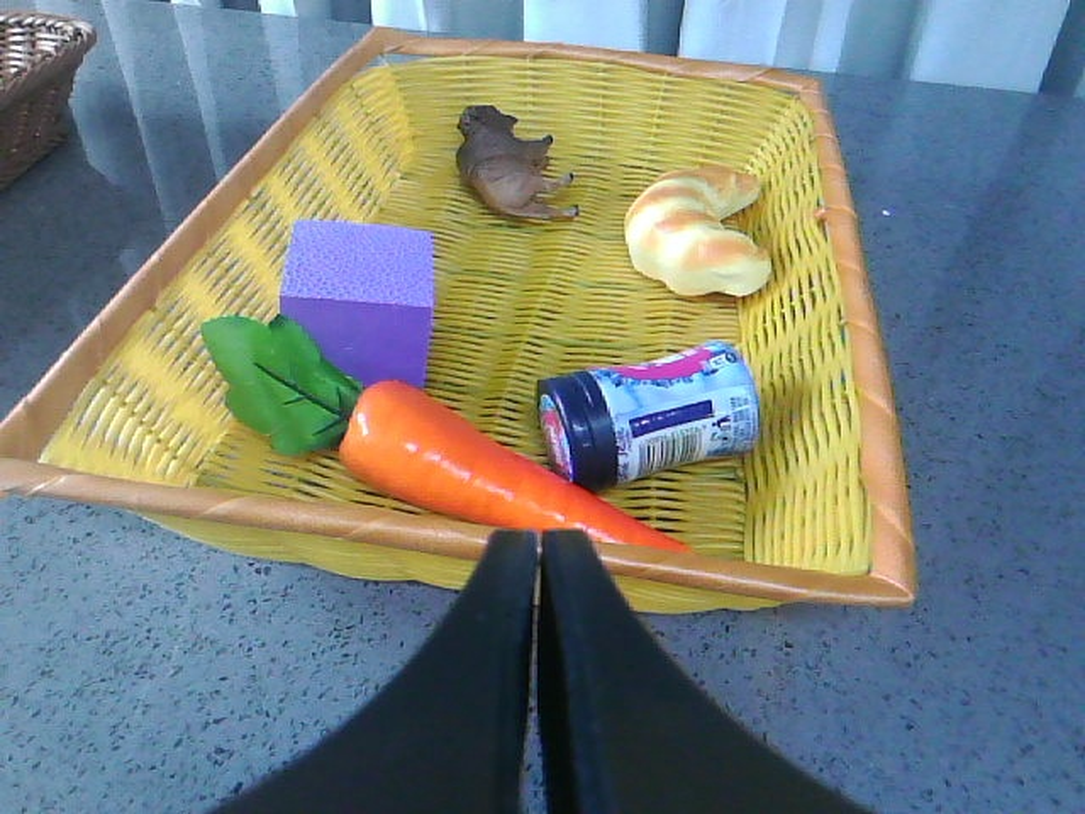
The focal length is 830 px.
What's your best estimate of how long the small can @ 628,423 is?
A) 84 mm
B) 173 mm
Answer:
A)
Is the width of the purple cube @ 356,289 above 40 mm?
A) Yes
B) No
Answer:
A)
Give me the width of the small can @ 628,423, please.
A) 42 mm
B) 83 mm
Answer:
A)
